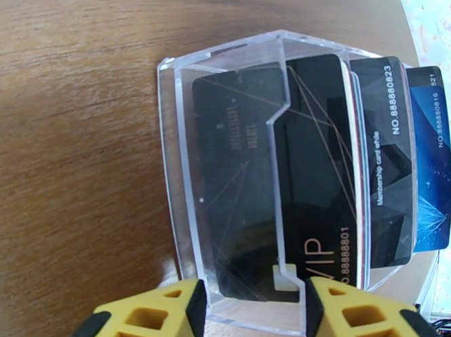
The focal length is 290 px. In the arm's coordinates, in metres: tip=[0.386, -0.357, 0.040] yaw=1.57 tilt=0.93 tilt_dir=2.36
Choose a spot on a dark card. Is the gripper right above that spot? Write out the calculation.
Dark card: at (386, 108)
Spot straight below the gripper: (264, 285)
Gap right in the image ≈ 0.027 m
Gap up in the image ≈ 0.061 m
Image right, in the arm's axes = (cos(yaw), sin(yaw)) = (cos(1.57), sin(1.57)) = (0.001, 1.000)
Image up, in the arm's axes = (-sin(yaw), cos(yaw)) = (-1.000, 0.001)
Move = gap right × image right + gap up × image up = 0.027 × (0.001, 1.000) + 0.061 × (-1.000, 0.001) = (-0.061, 0.027) m
Target = tip + move = (0.386, -0.357) + (-0.061, 0.027) = (0.325, -0.330) m
Distance to move = √((-0.061)² + 0.027²) = 0.067 m
Lined up (within 0.02 m)? 0.067 ≥ 0.02, so no
